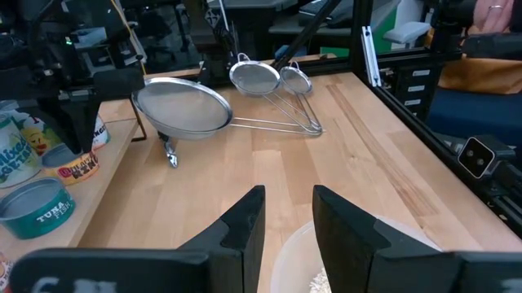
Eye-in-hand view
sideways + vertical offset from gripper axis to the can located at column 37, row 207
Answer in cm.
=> To line the gripper up with the can located at column 37, row 207 in its own frame, it should move 26.0 centimetres to the left and 10.3 centimetres down.
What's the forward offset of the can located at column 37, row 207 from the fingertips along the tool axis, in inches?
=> The gripper's remaining advance to be level with the can located at column 37, row 207 is 5.9 inches.
